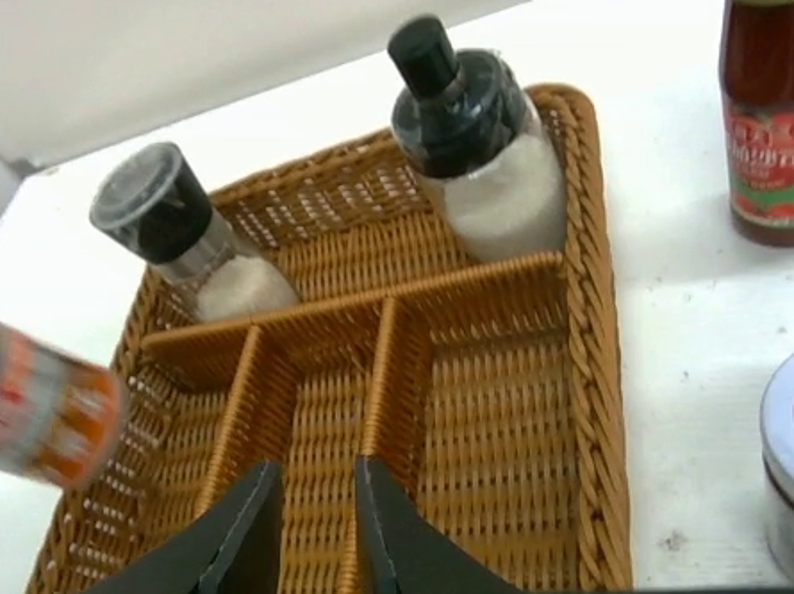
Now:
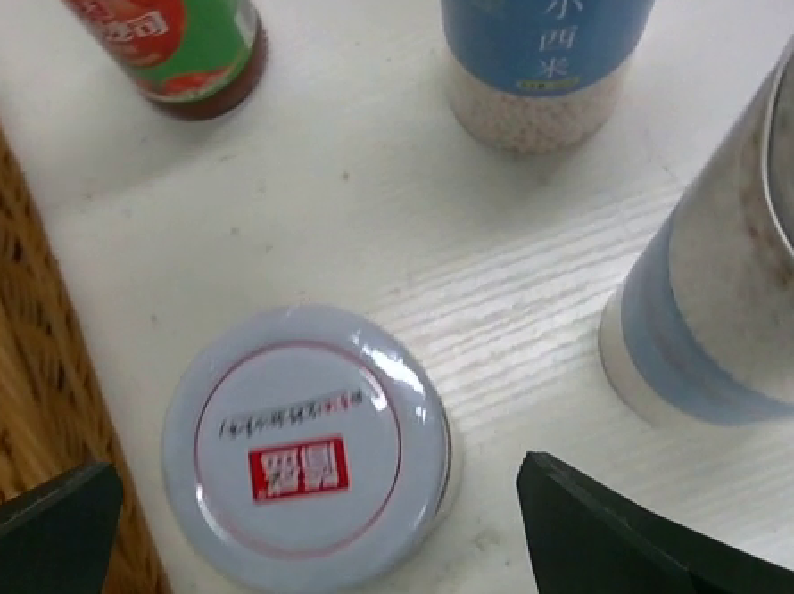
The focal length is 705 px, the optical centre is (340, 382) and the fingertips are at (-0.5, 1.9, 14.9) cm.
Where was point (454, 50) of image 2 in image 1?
out of view
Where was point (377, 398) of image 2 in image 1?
out of view
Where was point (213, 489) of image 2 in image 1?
out of view
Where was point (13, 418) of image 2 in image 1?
[604, 372]
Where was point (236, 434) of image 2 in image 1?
out of view
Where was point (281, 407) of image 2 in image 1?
out of view
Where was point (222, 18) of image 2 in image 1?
out of view
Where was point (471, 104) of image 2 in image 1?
out of view
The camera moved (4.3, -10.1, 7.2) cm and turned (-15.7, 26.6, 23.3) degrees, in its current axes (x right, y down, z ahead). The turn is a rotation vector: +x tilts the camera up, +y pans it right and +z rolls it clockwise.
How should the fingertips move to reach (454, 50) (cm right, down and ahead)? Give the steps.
Match in image 1: out of view, so can't triangulate
Estimated depth ≈ 20.5 cm
Right of the camera = (x − centre x) × depth / focal length = (454 − 340) × 20.5 / 705 = 3.3 cm
Down from the camera = (y − centre y) × depth / focal length = (50 − 382) × 20.5 / 705 = -9.7 cm
From the fingertips = (right, down, depth) − fingertips = (3.3, -9.7, 20.5) − (-0.5, 1.9, 14.9) = (3.8, -11.6, 5.6) cm
Between the fingers? no
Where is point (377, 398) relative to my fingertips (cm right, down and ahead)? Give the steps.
Match in image 1: out of view, so can't triangulate
Estimated depth ≈ 14.3 cm
Right of the camera = (x − centre x) × depth / focal length = (377 − 340) × 14.3 / 705 = 0.8 cm
Down from the camera = (y − centre y) × depth / focal length = (398 − 382) × 14.3 / 705 = 0.3 cm
From the fingertips = (right, down, depth) − fingertips = (0.8, 0.3, 14.3) − (-0.5, 1.9, 14.9) = (1.3, -1.6, -0.6) cm
Between the fingers? maybe
